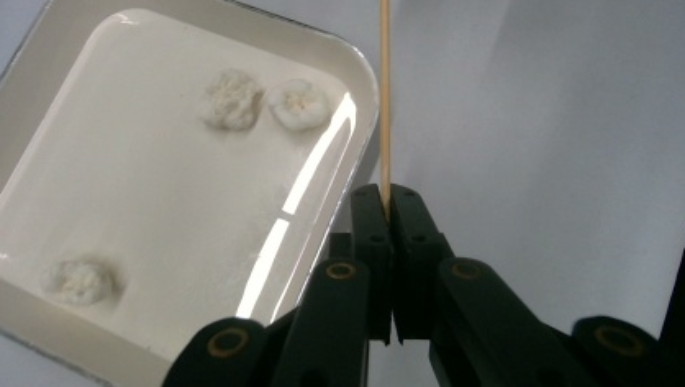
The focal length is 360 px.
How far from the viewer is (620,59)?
14.8cm

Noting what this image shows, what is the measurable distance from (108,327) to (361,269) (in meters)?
0.126

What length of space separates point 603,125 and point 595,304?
0.071 meters

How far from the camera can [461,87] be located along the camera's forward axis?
0.150m

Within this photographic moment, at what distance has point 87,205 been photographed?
0.150 meters

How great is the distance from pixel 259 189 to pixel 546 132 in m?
0.120

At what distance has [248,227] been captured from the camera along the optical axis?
0.144m

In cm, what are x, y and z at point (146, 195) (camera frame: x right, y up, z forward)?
(-8.3, -0.1, 14.9)

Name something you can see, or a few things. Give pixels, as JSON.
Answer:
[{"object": "thin wooden skewer", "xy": [385, 95]}]

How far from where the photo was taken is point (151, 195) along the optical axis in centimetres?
14.9

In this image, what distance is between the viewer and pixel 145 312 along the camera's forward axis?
0.141 meters

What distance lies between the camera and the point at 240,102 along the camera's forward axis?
0.472ft

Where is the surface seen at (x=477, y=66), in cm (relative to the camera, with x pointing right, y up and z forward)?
(5.8, 5.5, 15.2)

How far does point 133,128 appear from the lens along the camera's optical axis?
0.155 metres

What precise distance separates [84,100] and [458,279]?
0.577 feet
